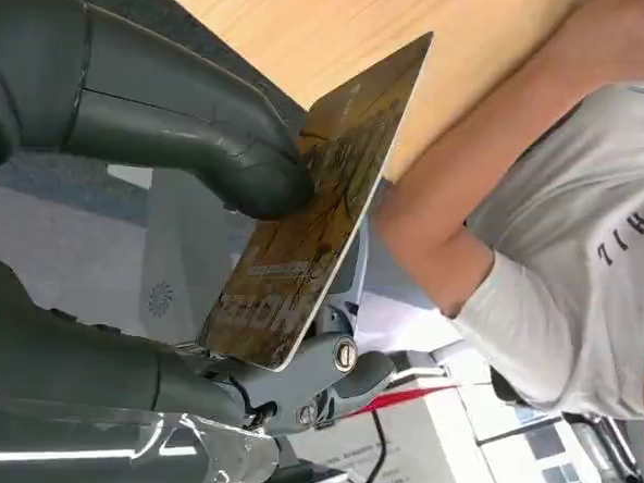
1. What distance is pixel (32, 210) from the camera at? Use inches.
Looks like 59.9 inches.
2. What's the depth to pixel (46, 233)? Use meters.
Roughly 1.648 meters from the viewpoint.
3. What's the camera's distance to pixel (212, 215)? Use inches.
It's 55.5 inches away.
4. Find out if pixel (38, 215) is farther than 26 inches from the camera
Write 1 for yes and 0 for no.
1
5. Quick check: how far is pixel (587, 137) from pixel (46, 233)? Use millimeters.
I get 1681 millimeters.
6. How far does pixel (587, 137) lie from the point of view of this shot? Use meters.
I'd estimate 0.701 meters.
